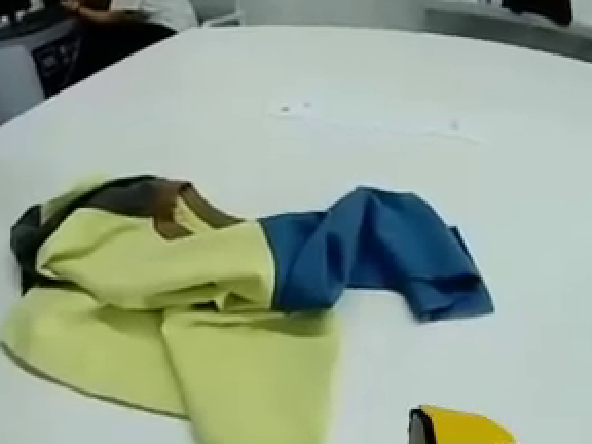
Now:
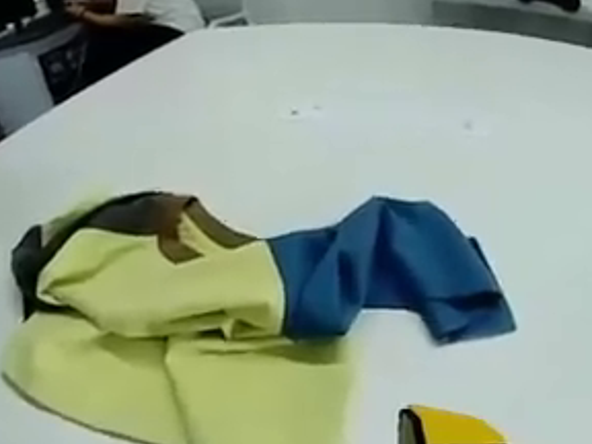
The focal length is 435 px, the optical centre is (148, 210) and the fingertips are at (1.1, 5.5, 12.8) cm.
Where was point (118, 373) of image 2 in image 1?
[115, 342]
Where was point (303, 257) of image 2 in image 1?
[292, 236]
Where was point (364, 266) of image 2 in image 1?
[351, 248]
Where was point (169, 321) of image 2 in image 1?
[164, 294]
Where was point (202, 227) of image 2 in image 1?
[196, 210]
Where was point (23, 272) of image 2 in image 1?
[23, 248]
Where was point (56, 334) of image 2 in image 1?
[55, 305]
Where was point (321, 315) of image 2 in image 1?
[310, 289]
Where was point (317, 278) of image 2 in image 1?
[306, 255]
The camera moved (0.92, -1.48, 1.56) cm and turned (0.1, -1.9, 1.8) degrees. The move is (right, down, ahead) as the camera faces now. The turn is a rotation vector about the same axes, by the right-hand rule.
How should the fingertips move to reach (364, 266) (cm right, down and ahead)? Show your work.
Match in image 1: (351, 248)
Lens distortion: too large to triangulate
Estimated depth: about 26.0 cm
Right of the camera: about 14.2 cm
Down from the camera: about 3.7 cm
Offset = (right, down, depth) - fingertips = (14.2, 3.7, 26.0) - (1.1, 5.5, 12.8) = (13.1, -1.8, 13.2) cm
Between the fingers? no
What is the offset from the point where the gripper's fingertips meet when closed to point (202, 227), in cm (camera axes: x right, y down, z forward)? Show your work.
Match in image 1: (196, 210)
Lens distortion: small
Corrected for the turn = (196, 210) rotated by (-0.1, 1.9, -1.8) degrees = (211, 209)
Parallax in y = 209 - 227 = -18 px
Pixels from centre = 209 - 210 = -1 px
Depth = (focal length * move down - pixels from centre * move ahead) / parallax = (435 * (-1.48) - (-1) * 1.56) / (-18) = (-643.8 - (-1.56)) / (-18) = -642.24 / (-18) = 35.7 cm
Right of the camera = (x - centre x) * depth / focal length = (202 - 148) * 35.7 / 435 = 4.4 cm
Down from the camera = (y - centre y) * depth / focal length = (227 - 210) * 35.7 / 435 = 1.4 cm
Offset = (right, down, depth) - fingertips = (4.4, 1.4, 35.7) - (1.1, 5.5, 12.8) = (3.3, -4.1, 22.9) cm
Between the fingers? no
